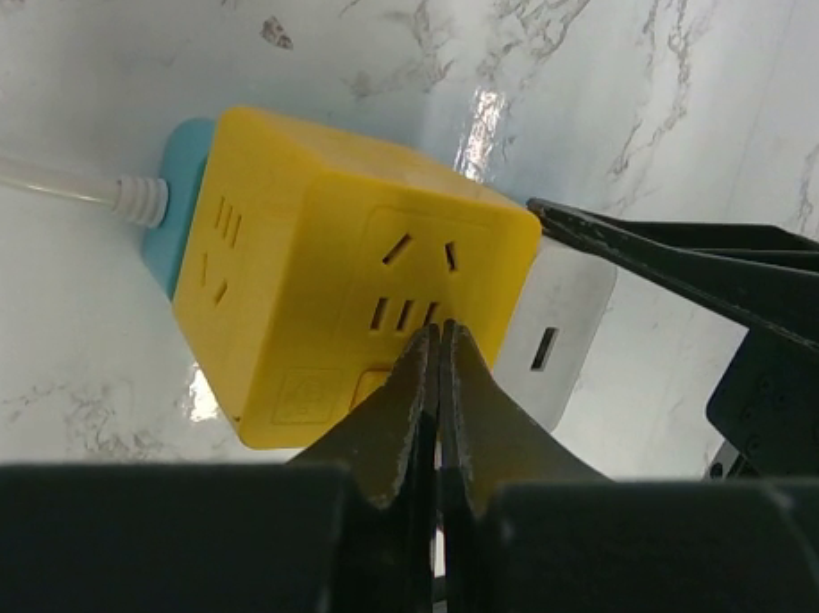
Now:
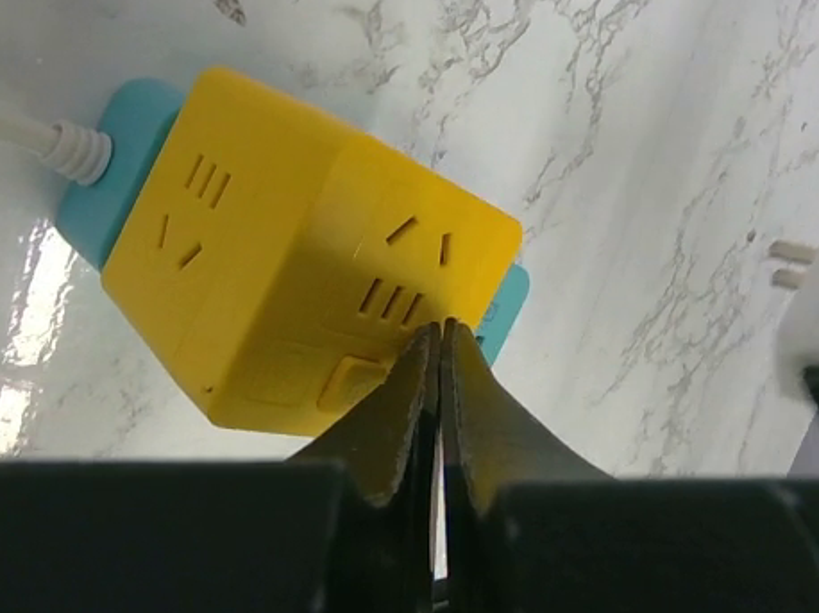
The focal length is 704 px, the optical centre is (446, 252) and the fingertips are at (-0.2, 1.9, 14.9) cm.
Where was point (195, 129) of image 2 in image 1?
[218, 171]
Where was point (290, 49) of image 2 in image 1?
[339, 63]
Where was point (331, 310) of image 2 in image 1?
[340, 333]
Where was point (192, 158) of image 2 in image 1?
[218, 199]
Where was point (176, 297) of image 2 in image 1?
[215, 332]
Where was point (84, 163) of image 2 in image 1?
[146, 209]
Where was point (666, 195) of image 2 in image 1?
[781, 145]
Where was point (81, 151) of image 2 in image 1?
[141, 199]
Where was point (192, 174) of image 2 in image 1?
[218, 215]
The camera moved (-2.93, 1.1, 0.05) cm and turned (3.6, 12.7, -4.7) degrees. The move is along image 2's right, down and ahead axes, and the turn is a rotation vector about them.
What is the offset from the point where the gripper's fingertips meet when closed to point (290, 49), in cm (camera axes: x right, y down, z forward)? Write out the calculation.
Same point in image 1: (339, 63)
Lens distortion: small
Corrected for the turn = (339, 63) rotated by (-3.6, -12.7, 4.7) degrees = (189, 85)
Disparity in x = 189 - 290 = -101 px
Pixels from centre = 189 - 446 = -257 px
Depth = (focal length * move right - pixels from centre * move ahead) / disparity = (704 * (-2.93) - (-257) * 0.05) / (-101) = (-2062.72 - (-12.85)) / (-101) = -2049.87 / (-101) = 20.3 cm
Right of the camera = (x - centre x) * depth / focal length = (290 - 446) * 20.3 / 704 = -4.5 cm
Down from the camera = (y - centre y) * depth / focal length = (49 - 252) * 20.3 / 704 = -5.9 cm
Offset = (right, down, depth) - fingertips = (-4.5, -5.9, 20.3) - (-0.2, 1.9, 14.9) = (-4.3, -7.8, 5.4) cm
If I closed now, would that point be between the fingertips? no
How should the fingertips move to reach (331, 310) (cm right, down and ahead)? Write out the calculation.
Same point in image 1: (340, 333)
Lens distortion: small
Corrected for the turn = (340, 333) rotated by (-3.6, -12.7, 4.7) degrees = (161, 368)
Disparity in x = 161 - 331 = -170 px
Pixels from centre = 161 - 446 = -285 px
Depth = (focal length * move right - pixels from centre * move ahead) / disparity = (704 * (-2.93) - (-285) * 0.05) / (-170) = (-2062.72 - (-14.25)) / (-170) = -2048.47 / (-170) = 12.0 cm
Right of the camera = (x - centre x) * depth / focal length = (331 - 446) * 12.0 / 704 = -2.0 cm
Down from the camera = (y - centre y) * depth / focal length = (310 - 252) * 12.0 / 704 = 1.0 cm
Offset = (right, down, depth) - fingertips = (-2.0, 1.0, 12.0) - (-0.2, 1.9, 14.9) = (-1.8, -0.9, -2.9) cm
If I closed now, would that point be between the fingertips? no
